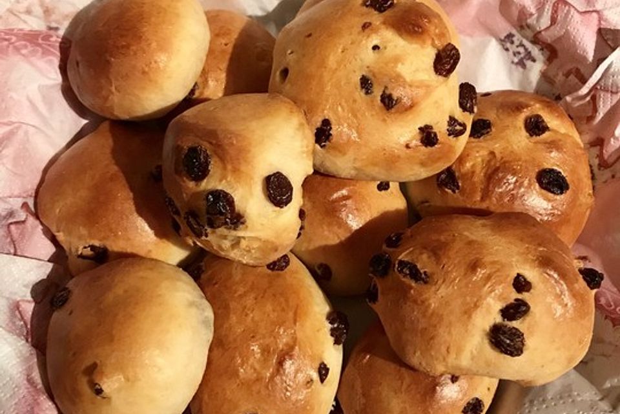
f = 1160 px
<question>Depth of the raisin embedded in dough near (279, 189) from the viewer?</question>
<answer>Roughly 39.0cm.</answer>
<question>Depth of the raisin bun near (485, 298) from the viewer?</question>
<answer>Roughly 39.1cm.</answer>
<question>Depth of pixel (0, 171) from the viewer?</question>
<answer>Roughly 43.9cm.</answer>
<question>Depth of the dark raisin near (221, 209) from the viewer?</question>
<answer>Roughly 38.5cm.</answer>
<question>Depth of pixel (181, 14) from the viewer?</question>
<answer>Roughly 43.7cm.</answer>
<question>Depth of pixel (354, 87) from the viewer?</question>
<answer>Roughly 41.0cm.</answer>
